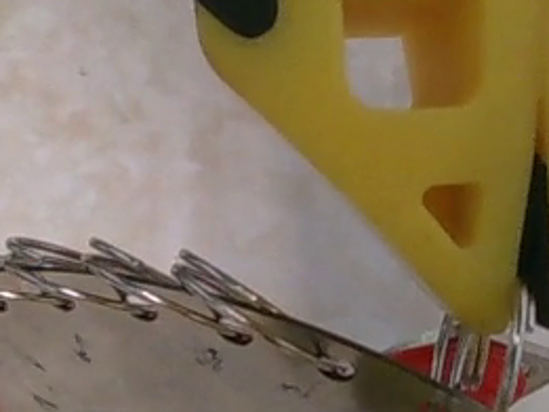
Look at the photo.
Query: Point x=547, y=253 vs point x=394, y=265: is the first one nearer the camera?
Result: Yep.
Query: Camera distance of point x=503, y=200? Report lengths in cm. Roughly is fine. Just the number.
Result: 7
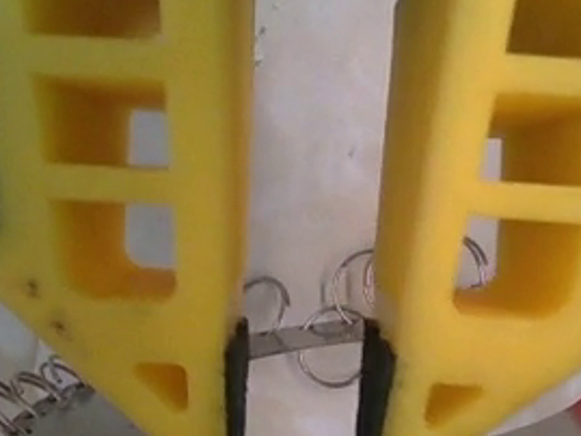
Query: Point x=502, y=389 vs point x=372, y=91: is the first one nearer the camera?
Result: Yep.
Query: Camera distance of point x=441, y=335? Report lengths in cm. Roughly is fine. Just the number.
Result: 8
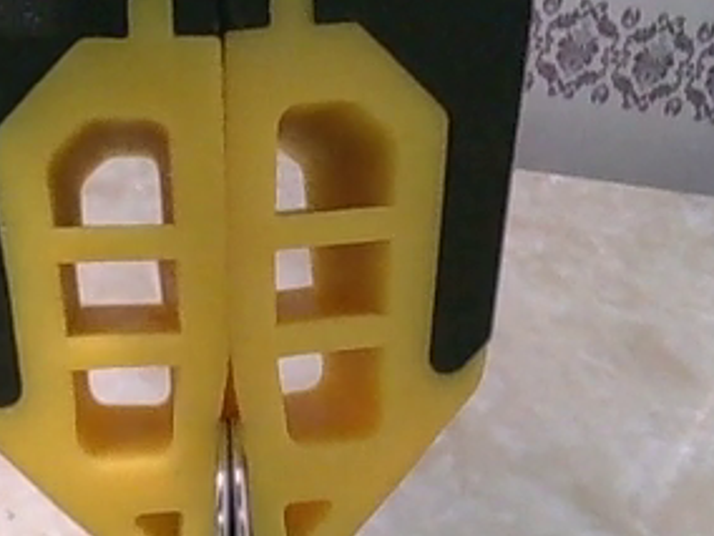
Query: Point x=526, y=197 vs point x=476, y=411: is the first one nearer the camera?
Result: Nope.
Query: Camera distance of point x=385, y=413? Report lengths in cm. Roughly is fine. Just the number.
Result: 10
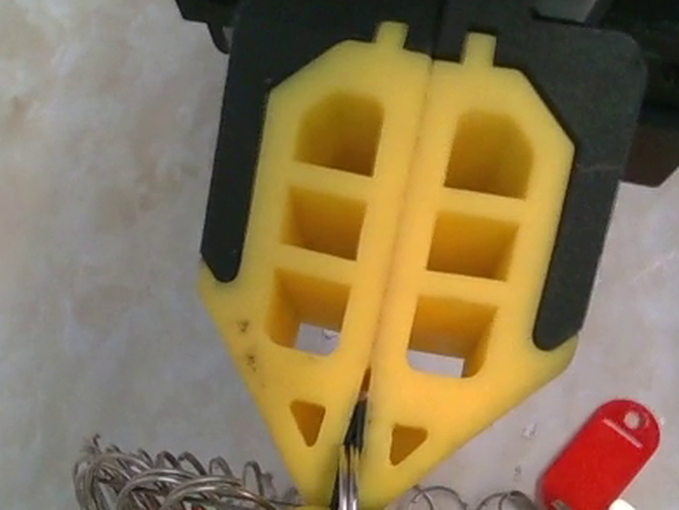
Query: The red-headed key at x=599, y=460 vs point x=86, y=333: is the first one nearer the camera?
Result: Yep.
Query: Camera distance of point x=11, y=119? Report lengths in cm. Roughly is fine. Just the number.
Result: 33
